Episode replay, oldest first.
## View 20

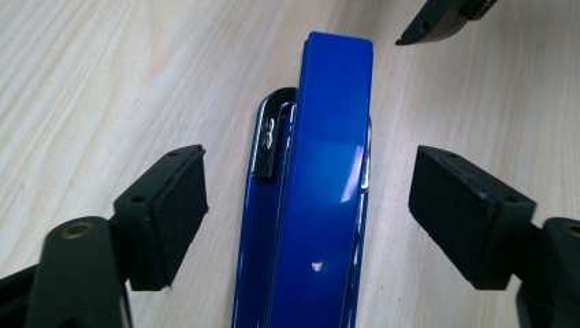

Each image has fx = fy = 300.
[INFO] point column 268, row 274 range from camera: 126 millimetres
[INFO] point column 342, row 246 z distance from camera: 91 millimetres
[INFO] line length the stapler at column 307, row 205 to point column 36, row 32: 181 millimetres
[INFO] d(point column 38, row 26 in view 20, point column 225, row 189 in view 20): 140 millimetres
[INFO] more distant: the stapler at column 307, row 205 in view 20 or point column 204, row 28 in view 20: point column 204, row 28 in view 20
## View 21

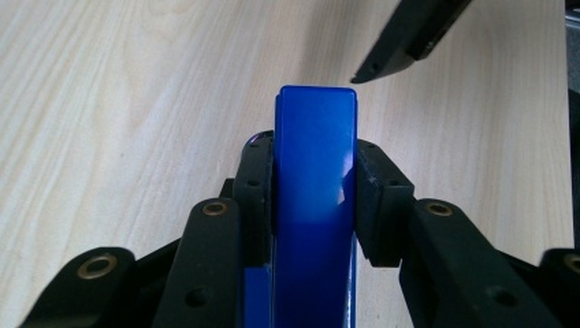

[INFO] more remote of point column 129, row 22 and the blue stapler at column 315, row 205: point column 129, row 22
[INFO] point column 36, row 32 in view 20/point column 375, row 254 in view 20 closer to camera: point column 375, row 254 in view 20
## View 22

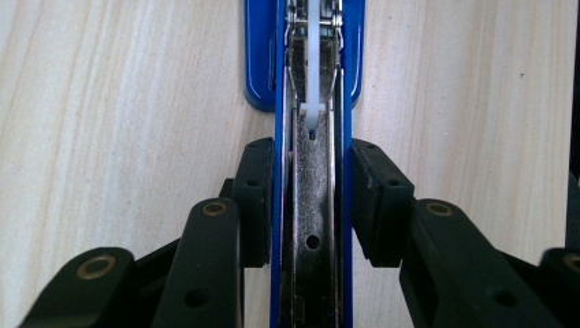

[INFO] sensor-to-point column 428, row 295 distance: 65 millimetres
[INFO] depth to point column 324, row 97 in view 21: 76 millimetres
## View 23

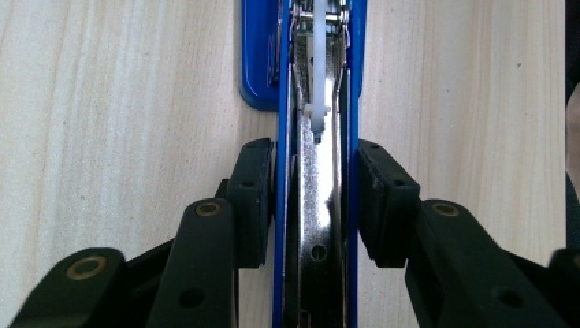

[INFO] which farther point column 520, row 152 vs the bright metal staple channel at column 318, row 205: point column 520, row 152
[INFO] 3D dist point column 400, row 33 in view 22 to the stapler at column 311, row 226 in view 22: 107 millimetres
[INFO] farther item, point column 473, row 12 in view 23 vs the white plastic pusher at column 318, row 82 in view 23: point column 473, row 12 in view 23
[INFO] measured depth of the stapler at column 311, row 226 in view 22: 83 millimetres
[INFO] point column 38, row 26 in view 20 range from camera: 163 millimetres
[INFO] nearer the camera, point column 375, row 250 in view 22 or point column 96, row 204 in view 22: point column 375, row 250 in view 22
